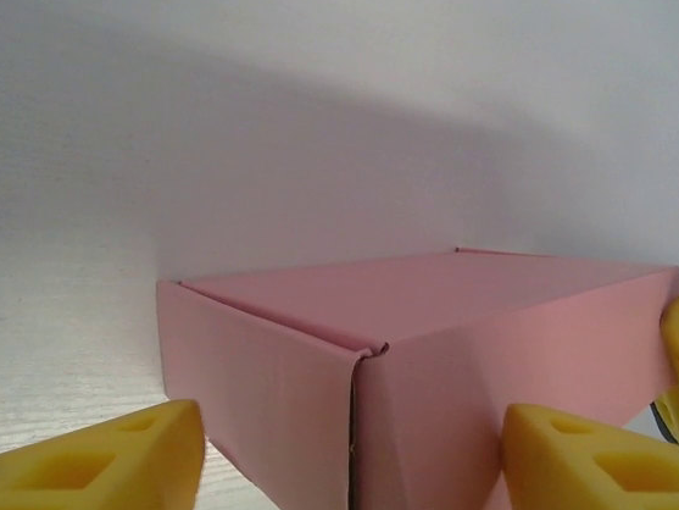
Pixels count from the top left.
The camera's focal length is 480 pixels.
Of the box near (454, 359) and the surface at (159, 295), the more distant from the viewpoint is the surface at (159, 295).
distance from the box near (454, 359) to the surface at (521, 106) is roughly 21.5 centimeters
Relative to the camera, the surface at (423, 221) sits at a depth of 22.5 centimeters.
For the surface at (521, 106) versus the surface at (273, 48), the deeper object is the surface at (521, 106).
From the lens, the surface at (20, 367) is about 13.3 centimeters away.
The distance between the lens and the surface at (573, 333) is 12.0 centimeters.
